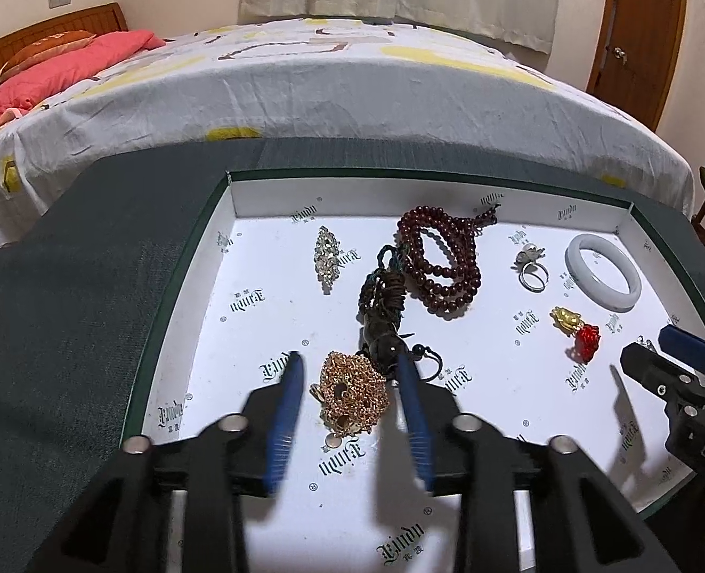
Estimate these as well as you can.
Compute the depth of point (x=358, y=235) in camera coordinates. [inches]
Roughly 7.7 in from the viewpoint.
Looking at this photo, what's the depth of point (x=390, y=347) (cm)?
The camera is 13.3 cm from point (x=390, y=347).
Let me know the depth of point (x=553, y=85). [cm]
Estimated at 39.3 cm.
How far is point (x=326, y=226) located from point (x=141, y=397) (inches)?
Somewhere around 5.7 in.
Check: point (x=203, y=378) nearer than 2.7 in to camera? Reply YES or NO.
NO.
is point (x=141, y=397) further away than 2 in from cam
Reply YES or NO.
YES.
